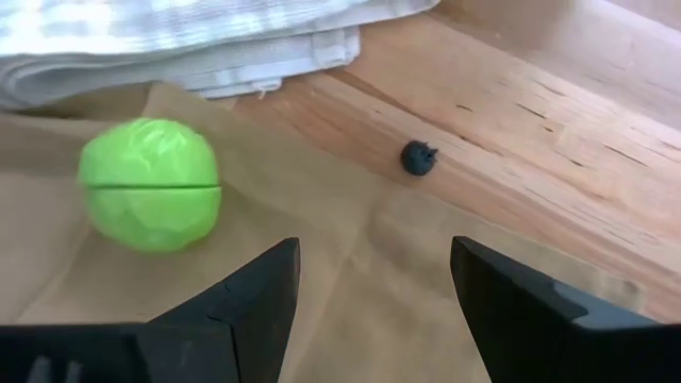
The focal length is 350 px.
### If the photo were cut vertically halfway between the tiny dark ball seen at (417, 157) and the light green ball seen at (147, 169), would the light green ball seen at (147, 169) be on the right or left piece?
left

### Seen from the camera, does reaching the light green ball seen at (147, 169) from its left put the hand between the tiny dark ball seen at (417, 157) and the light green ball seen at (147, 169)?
no

